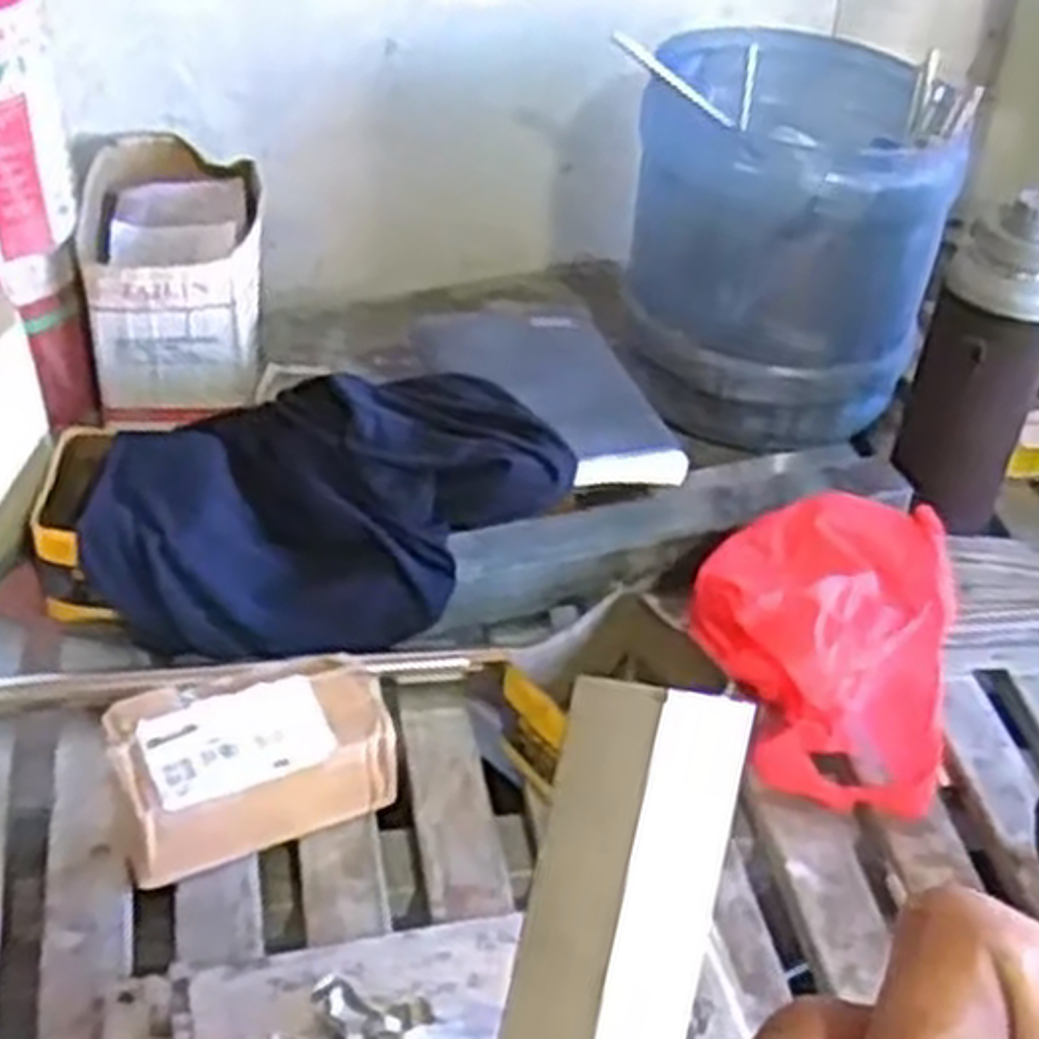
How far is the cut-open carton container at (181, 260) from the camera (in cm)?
129.0
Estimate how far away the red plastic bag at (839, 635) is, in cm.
105.1
